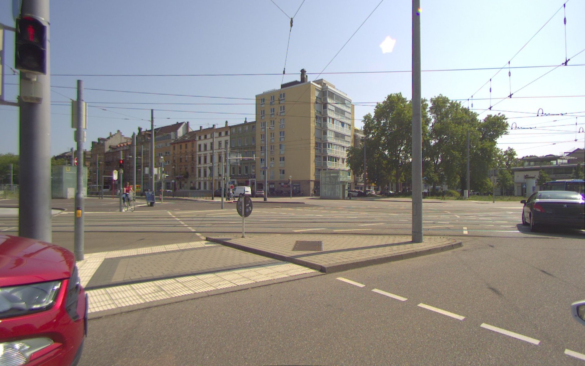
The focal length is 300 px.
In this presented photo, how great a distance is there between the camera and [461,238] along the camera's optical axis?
828cm

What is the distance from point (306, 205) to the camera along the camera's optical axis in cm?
2383

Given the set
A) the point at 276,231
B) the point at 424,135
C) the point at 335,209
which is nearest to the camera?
the point at 276,231

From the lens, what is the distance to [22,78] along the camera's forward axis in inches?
133

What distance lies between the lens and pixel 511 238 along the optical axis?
8.52m

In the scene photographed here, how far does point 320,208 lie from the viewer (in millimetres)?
20441

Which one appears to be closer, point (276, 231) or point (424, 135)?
point (276, 231)

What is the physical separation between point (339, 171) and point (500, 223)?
3322cm

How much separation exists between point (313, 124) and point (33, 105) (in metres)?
61.1

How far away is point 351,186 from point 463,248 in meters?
71.2

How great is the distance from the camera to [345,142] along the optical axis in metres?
71.7

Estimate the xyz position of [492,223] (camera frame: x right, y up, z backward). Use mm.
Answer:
(7772, -1443, -11780)

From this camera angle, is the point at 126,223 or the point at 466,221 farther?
the point at 466,221

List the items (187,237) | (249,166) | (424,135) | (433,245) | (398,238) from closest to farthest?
(433,245) < (398,238) < (187,237) < (424,135) < (249,166)

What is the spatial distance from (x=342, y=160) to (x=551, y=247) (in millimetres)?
64106

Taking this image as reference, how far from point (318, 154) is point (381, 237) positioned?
58459 millimetres

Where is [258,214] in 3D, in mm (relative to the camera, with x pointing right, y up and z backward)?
(-1830, -1443, -15310)

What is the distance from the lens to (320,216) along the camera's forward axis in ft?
47.8

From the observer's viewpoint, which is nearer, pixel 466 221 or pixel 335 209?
pixel 466 221

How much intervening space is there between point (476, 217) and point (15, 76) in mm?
16363

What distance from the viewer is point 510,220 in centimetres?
1315

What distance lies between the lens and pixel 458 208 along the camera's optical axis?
20942mm

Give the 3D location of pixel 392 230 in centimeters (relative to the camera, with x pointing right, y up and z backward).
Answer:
(320, -142, -984)
